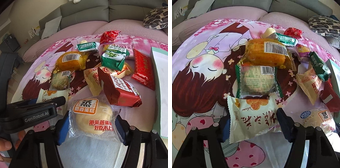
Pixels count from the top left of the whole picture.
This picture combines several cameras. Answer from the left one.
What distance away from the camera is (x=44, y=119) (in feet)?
0.280

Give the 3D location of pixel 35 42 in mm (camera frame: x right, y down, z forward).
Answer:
(-1062, -926, 1324)

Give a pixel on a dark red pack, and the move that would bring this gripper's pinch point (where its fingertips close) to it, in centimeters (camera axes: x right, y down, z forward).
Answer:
(118, 90), offset (2.6, -4.1, -4.1)

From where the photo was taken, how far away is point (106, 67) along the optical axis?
0.147 meters

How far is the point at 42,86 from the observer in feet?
0.780

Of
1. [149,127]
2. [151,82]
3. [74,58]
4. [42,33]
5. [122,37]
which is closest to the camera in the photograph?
[149,127]

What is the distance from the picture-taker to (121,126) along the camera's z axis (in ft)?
0.231

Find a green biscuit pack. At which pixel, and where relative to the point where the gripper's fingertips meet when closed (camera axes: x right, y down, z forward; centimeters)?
(114,58), offset (4.0, -9.5, 0.4)

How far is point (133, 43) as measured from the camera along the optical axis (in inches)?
8.87

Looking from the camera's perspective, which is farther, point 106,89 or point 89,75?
point 89,75

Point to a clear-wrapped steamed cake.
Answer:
(94,116)

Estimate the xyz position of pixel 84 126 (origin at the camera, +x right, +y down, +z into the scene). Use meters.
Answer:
(-0.001, 0.053, 0.089)

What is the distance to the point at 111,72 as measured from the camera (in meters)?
0.141

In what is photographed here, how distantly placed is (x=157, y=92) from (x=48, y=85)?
0.923ft

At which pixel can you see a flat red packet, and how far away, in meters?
[143, 69], 0.131 meters

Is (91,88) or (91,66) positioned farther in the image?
(91,66)

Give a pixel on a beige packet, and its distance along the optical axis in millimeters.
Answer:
(94, 80), 147 millimeters

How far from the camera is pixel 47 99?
0.173 meters

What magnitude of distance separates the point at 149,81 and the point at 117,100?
0.099 meters

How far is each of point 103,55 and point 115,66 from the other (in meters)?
0.029

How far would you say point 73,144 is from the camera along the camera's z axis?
111 millimetres

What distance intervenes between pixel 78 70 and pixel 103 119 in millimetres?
158
